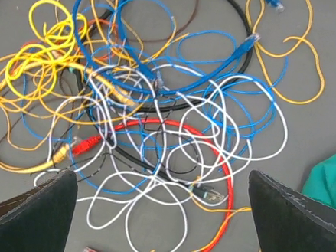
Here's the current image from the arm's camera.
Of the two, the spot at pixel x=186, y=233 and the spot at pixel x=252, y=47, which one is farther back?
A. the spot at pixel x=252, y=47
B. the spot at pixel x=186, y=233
A

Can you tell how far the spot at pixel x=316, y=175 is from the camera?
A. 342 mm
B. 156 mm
A

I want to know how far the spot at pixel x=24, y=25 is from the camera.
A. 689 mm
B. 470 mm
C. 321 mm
B

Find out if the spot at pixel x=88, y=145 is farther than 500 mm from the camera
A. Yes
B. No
B

